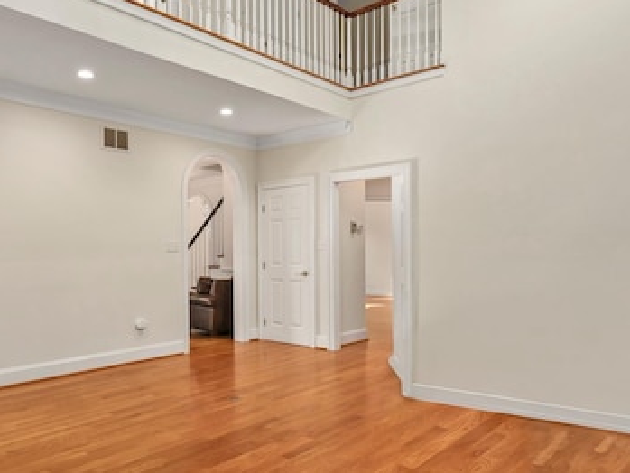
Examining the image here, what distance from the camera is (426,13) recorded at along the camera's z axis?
5.16m

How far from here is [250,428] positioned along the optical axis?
143 inches

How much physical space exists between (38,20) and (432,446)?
3.99 meters

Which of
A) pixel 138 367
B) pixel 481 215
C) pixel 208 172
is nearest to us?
pixel 481 215

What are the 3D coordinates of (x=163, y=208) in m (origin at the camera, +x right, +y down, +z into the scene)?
(-1.92, -0.35, 5.96)

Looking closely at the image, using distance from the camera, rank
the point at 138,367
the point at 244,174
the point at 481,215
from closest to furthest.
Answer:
1. the point at 481,215
2. the point at 138,367
3. the point at 244,174

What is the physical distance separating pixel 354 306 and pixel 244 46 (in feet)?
13.0

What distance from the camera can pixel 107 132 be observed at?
5.38 m

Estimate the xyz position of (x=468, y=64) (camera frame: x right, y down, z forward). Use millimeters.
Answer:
(1347, -1556, 4624)

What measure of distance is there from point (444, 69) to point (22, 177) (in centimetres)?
426

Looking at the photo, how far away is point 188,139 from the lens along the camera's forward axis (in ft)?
20.5

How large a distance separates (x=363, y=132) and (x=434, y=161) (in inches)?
44.3

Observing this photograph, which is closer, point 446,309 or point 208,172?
point 446,309

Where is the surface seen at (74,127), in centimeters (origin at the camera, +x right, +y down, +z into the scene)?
(-264, -120, 508)

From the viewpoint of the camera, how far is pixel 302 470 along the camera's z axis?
118 inches

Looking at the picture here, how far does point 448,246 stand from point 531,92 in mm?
1445

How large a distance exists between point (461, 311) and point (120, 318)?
367 centimetres

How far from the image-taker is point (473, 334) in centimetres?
452

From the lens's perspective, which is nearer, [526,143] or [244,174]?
[526,143]

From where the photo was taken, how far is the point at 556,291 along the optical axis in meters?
4.19

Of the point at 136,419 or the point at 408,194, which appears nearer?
the point at 136,419

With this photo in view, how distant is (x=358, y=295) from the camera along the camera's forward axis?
7.22 meters

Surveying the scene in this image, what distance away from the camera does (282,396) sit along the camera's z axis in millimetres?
4472
